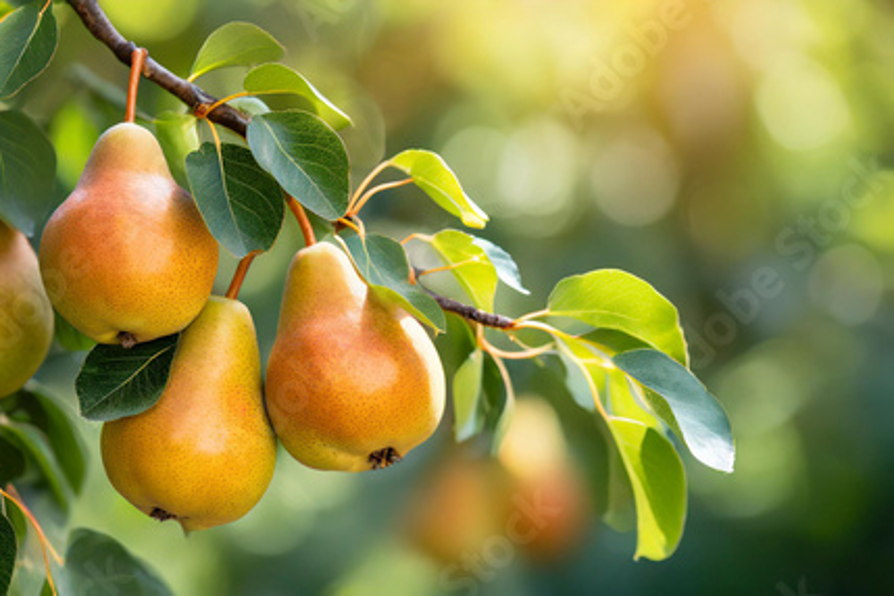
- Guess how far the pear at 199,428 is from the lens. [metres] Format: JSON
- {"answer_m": 0.540}
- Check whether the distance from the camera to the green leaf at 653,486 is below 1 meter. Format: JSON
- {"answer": true}
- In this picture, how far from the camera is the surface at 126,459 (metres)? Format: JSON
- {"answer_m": 0.541}
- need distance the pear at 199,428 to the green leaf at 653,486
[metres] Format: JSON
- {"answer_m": 0.201}
